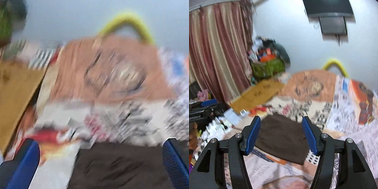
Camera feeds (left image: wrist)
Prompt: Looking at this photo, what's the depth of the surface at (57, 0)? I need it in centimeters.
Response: About 146.8 cm.

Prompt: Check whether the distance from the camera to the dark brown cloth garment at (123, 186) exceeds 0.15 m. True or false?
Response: True.

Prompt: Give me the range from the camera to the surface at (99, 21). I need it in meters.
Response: About 1.542 m.

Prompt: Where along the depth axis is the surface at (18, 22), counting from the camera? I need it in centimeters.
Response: About 160.7 cm.

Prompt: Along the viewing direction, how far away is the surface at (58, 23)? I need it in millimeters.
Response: About 1584 mm.

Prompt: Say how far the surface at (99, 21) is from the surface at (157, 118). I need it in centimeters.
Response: About 122.7 cm.

